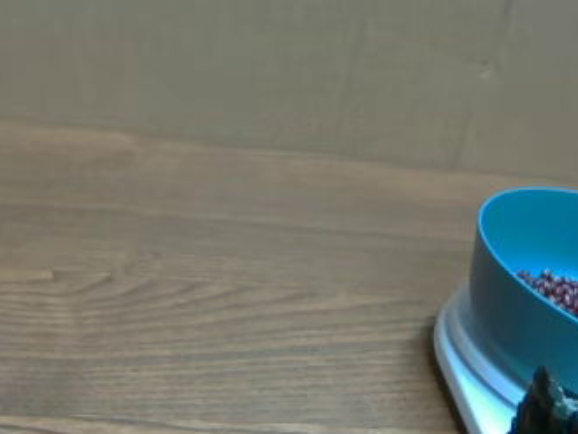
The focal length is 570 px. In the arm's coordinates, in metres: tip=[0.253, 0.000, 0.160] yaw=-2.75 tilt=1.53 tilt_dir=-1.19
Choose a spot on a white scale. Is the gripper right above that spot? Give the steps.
White scale: pixel (487, 390)
Where the gripper would land: below the picture
Error right in the picture: about 0.155 m
Error up in the picture: about 0.158 m
Picture right, in the arm's axes = (cos(yaw), sin(yaw)) = (cos(-2.75), sin(-2.75)) = (-0.924, -0.382)
Picture up, in the arm's axes = (-sin(yaw), cos(yaw)) = (0.382, -0.924)
Move = error right * picture right + error up * picture up = 0.155 * (-0.924, -0.382) + 0.158 * (0.382, -0.924) = (-0.083, -0.205) m
Goal = tip + move = (0.253, 0.000) + (-0.083, -0.205) = (0.170, -0.205) m
Length of the move = sqrt((-0.083)^2 + (-0.205)^2) = 0.221 m
Lined up (within 0.02 m)? 0.221 >= 0.02, so no
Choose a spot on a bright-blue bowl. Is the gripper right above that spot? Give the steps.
Bright-blue bowl: pixel (573, 232)
Where the gripper would land: below the picture
Error right in the picture: about 0.237 m
Error up in the picture: about 0.262 m
Picture right, in the arm's axes = (cos(yaw), sin(yaw)) = (cos(-2.75), sin(-2.75)) = (-0.924, -0.382)
Picture up, in the arm's axes = (-sin(yaw), cos(yaw)) = (0.382, -0.924)
Move = error right * picture right + error up * picture up = 0.237 * (-0.924, -0.382) + 0.262 * (0.382, -0.924) = (-0.119, -0.333) m
Goal = tip + move = (0.253, 0.000) + (-0.119, -0.333) = (0.134, -0.333) m
Length of the move = sqrt((-0.119)^2 + (-0.333)^2) = 0.354 m
Lined up (within 0.02 m)? 0.354 >= 0.02, so no
